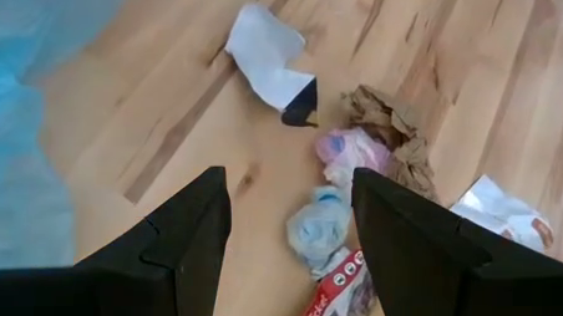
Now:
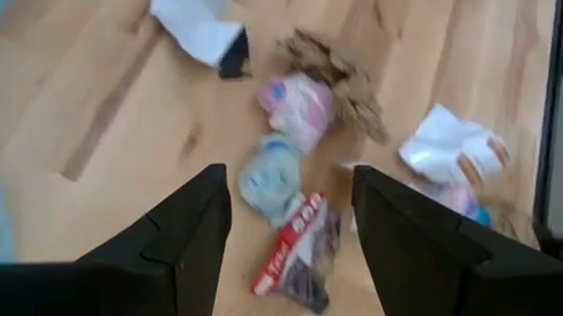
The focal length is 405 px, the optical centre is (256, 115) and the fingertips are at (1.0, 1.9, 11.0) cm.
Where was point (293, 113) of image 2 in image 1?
[348, 167]
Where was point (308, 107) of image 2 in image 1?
[365, 164]
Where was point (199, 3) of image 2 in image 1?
[273, 48]
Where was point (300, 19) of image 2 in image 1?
[364, 74]
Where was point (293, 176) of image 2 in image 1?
[343, 230]
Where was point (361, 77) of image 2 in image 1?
[420, 142]
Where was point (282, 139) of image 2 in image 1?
[335, 192]
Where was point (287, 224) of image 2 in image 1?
[328, 277]
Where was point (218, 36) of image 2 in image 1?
[288, 83]
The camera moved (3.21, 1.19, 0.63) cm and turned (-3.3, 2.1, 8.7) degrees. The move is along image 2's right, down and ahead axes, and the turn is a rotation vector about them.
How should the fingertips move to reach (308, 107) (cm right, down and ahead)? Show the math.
Same point in image 1: (365, 164)
Lens distortion: small
Without the rotation = (365, 164) rotated by (3.3, -2.1, -8.7) degrees = (353, 125)
Parallax in x = 353 − 308 = 45 px
Pixels from centre = 353 − 256 = 97 px
Depth = (focal length × move right − pixels from centre × move ahead) / parallax = (405 × 3.21 − 97 × 0.63) / 45 = (1300.05 − 61.11) / 45 = 1238.94 / 45 = 27.5 cm
Right of the camera = (x − centre x) × depth / focal length = (308 − 256) × 27.5 / 405 = 3.5 cm
Down from the camera = (y − centre y) × depth / focal length = (107 − 115) × 27.5 / 405 = -0.5 cm
Offset = (right, down, depth) − fingertips = (3.5, -0.5, 27.5) − (1.0, 1.9, 11.0) = (2.5, -2.4, 16.5) cm
Between the fingers? no
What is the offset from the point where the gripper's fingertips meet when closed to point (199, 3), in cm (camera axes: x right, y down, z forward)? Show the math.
Same point in image 1: (273, 48)
Lens distortion: small
Without the rotation = (273, 48) rotated by (3.3, -2.1, -8.7) degrees = (246, 23)
Parallax in x = 246 − 199 = 47 px
Pixels from centre = 246 − 256 = -10 px
Depth = (focal length × move right − pixels from centre × move ahead) / parallax = (405 × 3.21 − (-10) × 0.63) / 47 = (1300.05 − (-6.3)) / 47 = 1306.35 / 47 = 27.8 cm
Right of the camera = (x − centre x) × depth / focal length = (199 − 256) × 27.8 / 405 = -3.9 cm
Down from the camera = (y − centre y) × depth / focal length = (3 − 115) × 27.8 / 405 = -7.7 cm
Offset = (right, down, depth) − fingertips = (-3.9, -7.7, 27.8) − (1.0, 1.9, 11.0) = (-4.9, -9.6, 16.8) cm
Between the fingers? no
